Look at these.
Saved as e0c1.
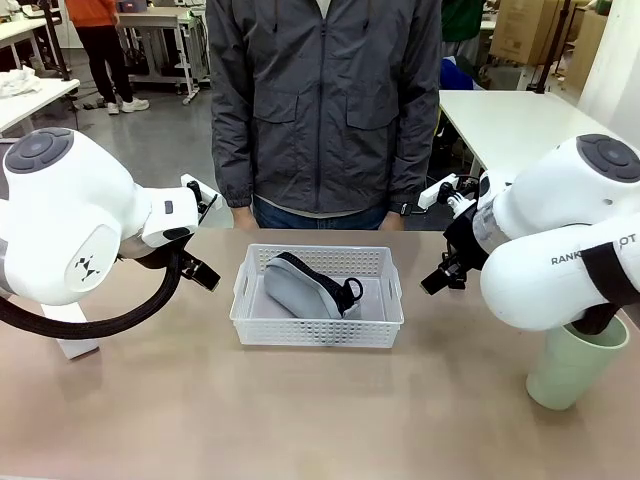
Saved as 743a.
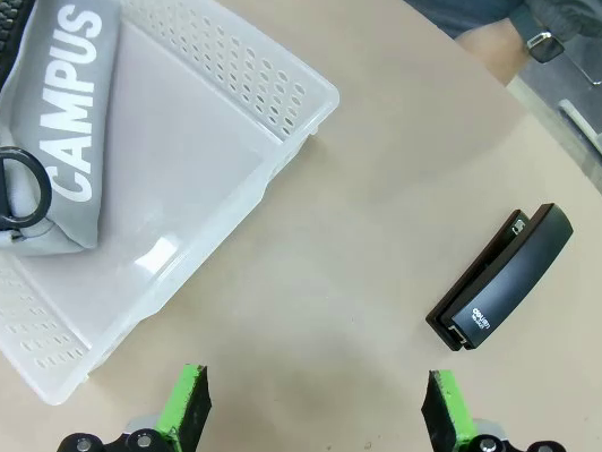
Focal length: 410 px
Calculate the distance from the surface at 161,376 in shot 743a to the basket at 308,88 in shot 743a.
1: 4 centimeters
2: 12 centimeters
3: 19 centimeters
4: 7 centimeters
3: 19 centimeters
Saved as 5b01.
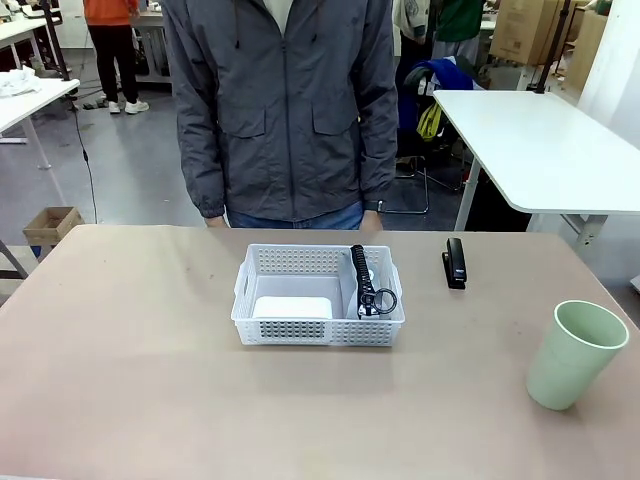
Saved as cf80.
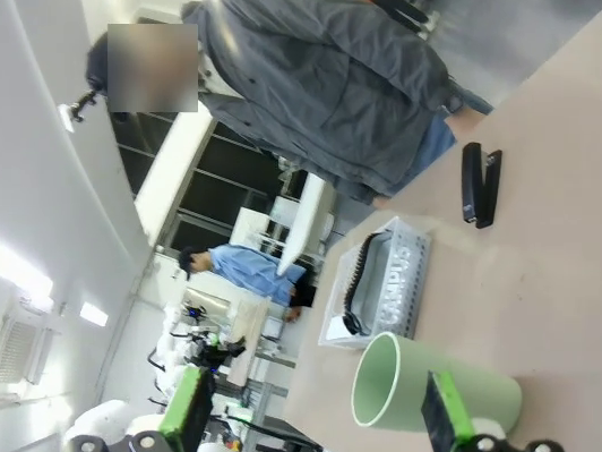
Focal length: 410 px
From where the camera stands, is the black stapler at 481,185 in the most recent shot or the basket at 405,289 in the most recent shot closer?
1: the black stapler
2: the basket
1: the black stapler
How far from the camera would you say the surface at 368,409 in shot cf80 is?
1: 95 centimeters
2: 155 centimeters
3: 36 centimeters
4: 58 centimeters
3: 36 centimeters
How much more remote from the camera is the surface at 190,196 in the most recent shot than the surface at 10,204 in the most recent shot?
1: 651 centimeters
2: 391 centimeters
2: 391 centimeters
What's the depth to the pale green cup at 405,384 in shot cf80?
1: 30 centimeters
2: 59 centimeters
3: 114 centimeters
1: 30 centimeters
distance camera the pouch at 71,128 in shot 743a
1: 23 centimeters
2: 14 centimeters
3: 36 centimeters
1: 23 centimeters
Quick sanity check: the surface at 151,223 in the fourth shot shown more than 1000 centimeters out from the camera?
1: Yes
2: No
2: No
